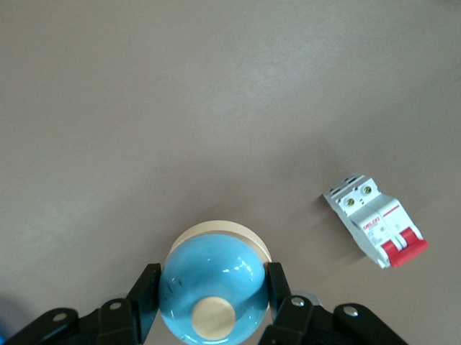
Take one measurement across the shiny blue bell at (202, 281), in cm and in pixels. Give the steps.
Actual size ≈ 5.2 cm
Endpoints: (159, 280), (267, 285)
Size in pixels = sqrt((267 - 159)^2 + (285 - 280)^2) = 108 px
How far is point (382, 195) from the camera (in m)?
0.233
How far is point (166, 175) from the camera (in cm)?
27.5
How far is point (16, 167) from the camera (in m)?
0.273
